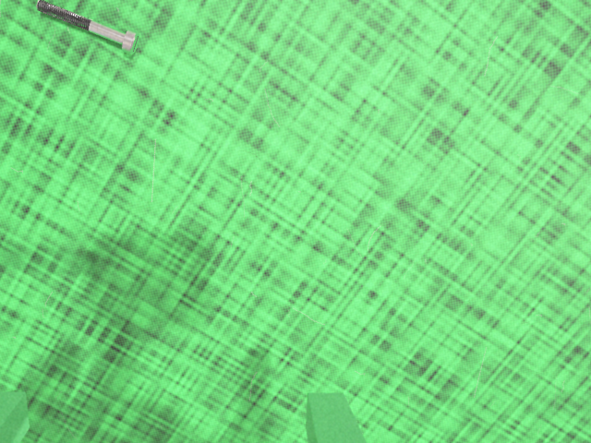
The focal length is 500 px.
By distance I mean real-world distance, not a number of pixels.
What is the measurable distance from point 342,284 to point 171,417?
0.089m

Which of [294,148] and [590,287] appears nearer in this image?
[294,148]

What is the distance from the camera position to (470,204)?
191 mm

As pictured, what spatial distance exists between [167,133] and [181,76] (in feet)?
0.066

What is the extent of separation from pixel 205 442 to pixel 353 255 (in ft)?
0.327

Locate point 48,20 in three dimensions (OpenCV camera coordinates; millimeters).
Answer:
(-82, -67, 163)

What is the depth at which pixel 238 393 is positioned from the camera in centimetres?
20.3

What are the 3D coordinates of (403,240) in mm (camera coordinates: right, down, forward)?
(40, 7, 192)

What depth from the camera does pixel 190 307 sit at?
7.55 inches

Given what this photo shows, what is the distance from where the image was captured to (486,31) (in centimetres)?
17.6

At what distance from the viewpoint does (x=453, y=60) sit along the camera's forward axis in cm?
17.8

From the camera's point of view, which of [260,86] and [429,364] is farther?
[429,364]

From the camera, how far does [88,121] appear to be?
172mm

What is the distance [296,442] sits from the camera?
0.210 m

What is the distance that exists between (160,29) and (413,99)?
0.090 metres

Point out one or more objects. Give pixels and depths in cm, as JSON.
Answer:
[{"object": "bolt", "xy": [91, 26], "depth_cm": 15.9}]

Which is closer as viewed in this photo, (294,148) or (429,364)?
(294,148)

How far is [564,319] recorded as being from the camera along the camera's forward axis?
206mm
